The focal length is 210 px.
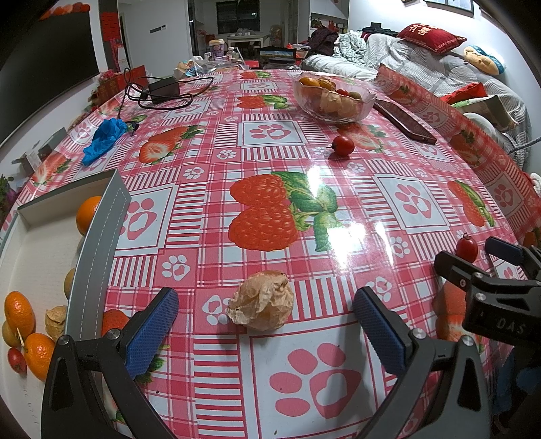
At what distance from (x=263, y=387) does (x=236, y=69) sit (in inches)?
37.58

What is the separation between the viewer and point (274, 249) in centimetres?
13.0

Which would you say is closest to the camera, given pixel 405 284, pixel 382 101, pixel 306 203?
pixel 405 284

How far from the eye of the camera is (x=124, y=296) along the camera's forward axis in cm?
10.7

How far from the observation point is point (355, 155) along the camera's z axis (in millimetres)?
197

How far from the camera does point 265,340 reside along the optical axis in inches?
3.80

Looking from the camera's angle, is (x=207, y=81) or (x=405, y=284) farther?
(x=207, y=81)

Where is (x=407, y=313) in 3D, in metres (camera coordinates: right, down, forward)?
(0.088, 0.051, 0.099)

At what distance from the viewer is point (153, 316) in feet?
0.26

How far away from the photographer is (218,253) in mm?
128

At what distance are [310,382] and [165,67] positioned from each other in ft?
15.70

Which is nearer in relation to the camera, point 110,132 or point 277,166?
point 277,166

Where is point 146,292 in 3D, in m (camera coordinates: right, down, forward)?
(-0.074, 0.039, 0.110)

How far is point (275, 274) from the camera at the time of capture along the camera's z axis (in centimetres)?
9.6

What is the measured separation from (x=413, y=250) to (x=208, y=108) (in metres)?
0.32

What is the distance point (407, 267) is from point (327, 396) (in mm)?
99

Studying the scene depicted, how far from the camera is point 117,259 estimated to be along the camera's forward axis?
0.405 ft

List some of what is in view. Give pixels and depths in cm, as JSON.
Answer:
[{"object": "husked fruit", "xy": [260, 305], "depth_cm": 8.4}, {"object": "tray", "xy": [98, 243], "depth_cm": 10.7}]
